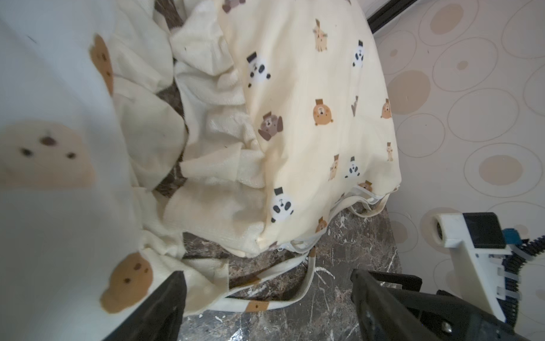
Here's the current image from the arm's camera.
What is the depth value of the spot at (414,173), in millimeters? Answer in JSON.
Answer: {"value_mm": 525}
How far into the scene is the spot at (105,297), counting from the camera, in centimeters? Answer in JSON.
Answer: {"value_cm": 11.3}
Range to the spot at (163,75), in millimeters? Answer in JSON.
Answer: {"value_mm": 195}
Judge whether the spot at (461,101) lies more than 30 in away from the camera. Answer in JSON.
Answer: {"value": false}
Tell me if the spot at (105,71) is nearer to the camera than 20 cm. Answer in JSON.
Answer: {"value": true}
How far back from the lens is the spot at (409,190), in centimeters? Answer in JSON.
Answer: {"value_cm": 53.5}
